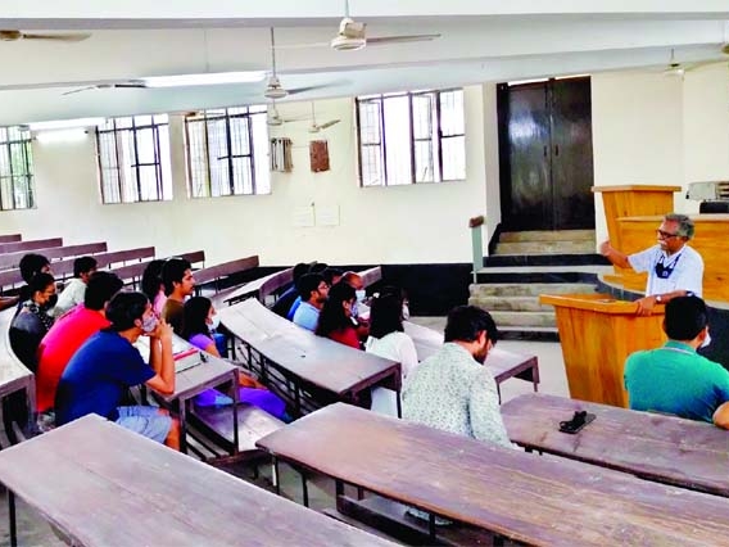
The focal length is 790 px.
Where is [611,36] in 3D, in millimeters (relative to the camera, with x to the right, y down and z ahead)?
(2171, -2086, 7050)

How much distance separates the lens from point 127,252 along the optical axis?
412 inches

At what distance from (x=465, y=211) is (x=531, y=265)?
1.09 m

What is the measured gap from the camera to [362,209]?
1079 centimetres

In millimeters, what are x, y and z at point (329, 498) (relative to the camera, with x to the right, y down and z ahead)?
(-175, 1110, 3885)

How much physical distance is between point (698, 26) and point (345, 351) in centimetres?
492

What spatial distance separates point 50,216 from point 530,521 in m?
12.5

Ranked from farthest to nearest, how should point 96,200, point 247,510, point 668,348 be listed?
1. point 96,200
2. point 668,348
3. point 247,510

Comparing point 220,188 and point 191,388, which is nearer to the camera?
point 191,388

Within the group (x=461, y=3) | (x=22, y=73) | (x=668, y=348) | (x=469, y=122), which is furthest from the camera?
(x=469, y=122)

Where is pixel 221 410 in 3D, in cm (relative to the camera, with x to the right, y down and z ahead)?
(-80, 76, 435)

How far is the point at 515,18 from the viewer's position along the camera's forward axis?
539 centimetres

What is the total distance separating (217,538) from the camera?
6.08ft

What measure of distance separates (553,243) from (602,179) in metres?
1.02

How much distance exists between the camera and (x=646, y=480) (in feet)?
7.05

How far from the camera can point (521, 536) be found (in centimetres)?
179

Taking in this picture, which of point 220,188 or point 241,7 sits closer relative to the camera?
point 241,7

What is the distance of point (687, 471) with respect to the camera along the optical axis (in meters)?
2.27

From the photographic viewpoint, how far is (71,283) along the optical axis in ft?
19.9

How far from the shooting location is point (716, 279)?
578cm

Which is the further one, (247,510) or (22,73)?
(22,73)

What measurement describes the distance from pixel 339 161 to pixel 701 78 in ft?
14.9

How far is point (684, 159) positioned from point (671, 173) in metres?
0.34
